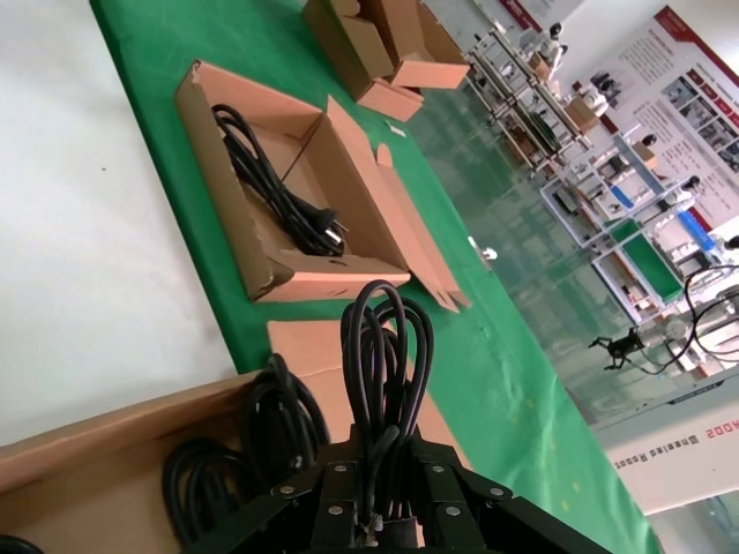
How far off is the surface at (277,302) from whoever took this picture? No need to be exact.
0.4 m.
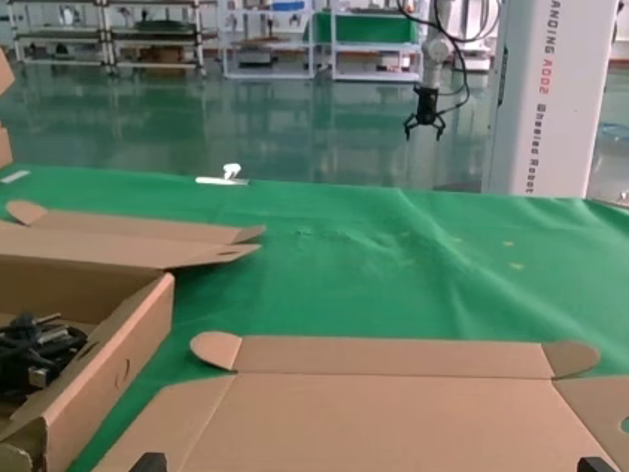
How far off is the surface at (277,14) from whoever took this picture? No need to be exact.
4.3 m.
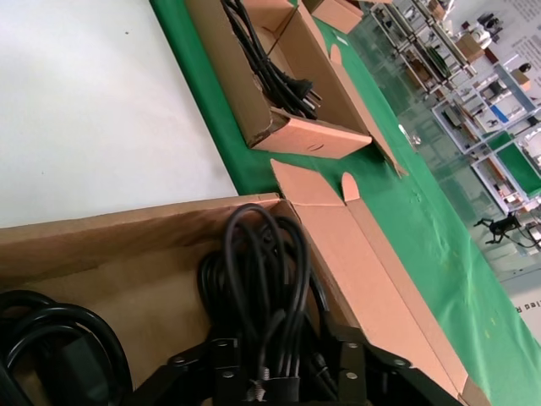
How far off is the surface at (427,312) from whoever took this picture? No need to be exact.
0.4 m.
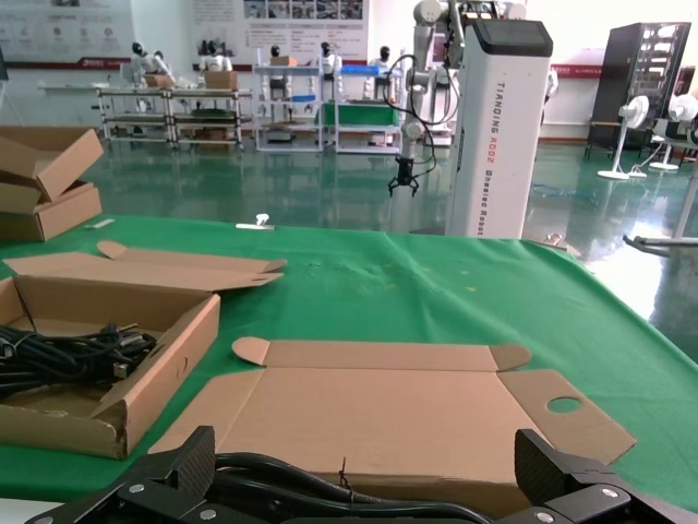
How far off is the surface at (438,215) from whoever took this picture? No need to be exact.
2.9 m.
